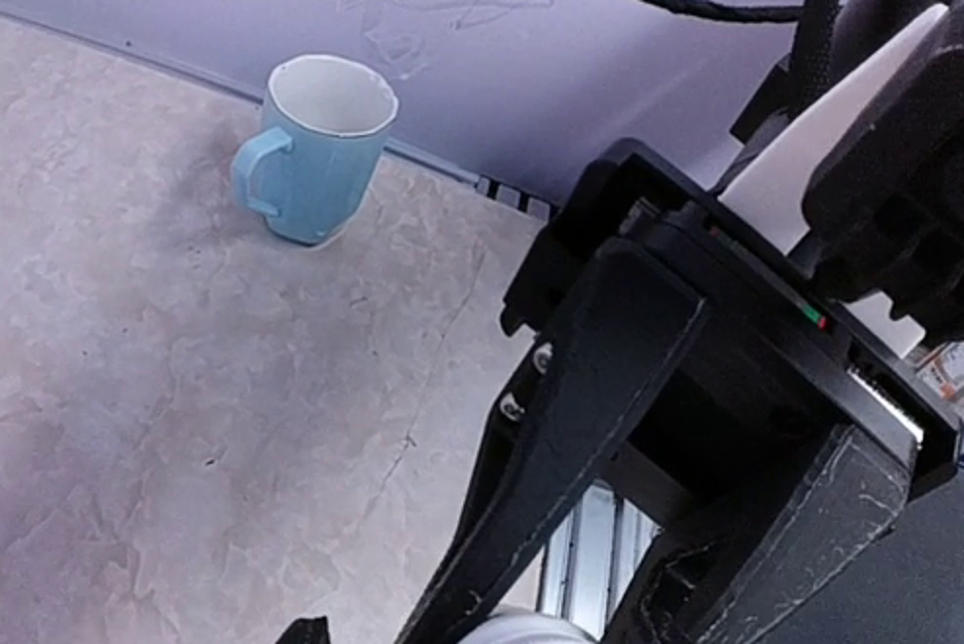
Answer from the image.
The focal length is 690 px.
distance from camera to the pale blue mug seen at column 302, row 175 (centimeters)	40.6
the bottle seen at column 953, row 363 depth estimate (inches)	23.4
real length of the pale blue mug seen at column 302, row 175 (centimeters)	12.4
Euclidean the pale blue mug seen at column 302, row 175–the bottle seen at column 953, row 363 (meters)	0.646
